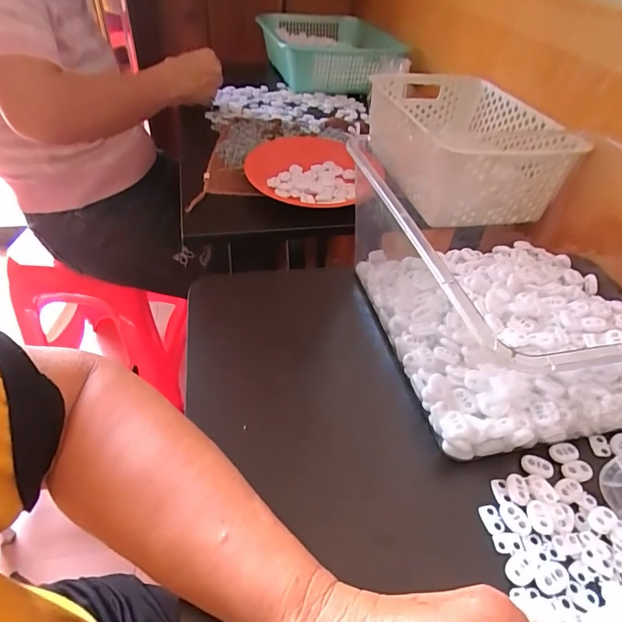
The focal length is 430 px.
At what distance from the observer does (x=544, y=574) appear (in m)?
0.272

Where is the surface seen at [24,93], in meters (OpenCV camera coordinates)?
(-0.393, -0.300, 0.595)

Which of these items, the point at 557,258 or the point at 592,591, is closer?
the point at 592,591

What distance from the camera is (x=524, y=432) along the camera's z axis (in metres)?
0.319

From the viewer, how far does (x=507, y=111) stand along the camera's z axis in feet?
2.290

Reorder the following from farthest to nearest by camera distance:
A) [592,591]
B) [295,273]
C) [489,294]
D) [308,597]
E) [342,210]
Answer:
[342,210] > [295,273] > [489,294] > [592,591] > [308,597]

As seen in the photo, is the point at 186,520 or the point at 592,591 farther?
the point at 592,591

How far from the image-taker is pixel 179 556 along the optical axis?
220mm

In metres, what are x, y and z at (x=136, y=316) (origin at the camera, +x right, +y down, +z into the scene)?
(-0.396, 0.013, 0.980)

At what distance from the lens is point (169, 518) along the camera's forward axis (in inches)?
9.10

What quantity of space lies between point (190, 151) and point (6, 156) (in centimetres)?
29.0

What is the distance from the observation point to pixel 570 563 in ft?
0.920

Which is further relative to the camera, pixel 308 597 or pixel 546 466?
pixel 546 466

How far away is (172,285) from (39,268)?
26.5cm

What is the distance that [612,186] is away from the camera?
553 mm

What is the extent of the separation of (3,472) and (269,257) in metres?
0.418

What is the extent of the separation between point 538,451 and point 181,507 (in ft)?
0.884

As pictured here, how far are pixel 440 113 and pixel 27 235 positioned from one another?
795 mm

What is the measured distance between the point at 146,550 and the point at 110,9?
117.1 centimetres

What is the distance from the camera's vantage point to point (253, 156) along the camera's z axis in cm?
64.3

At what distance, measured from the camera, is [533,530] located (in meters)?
0.291

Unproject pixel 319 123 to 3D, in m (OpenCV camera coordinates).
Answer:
(0.016, -0.343, 0.790)

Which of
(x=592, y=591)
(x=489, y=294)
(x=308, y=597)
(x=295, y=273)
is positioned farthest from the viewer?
(x=295, y=273)
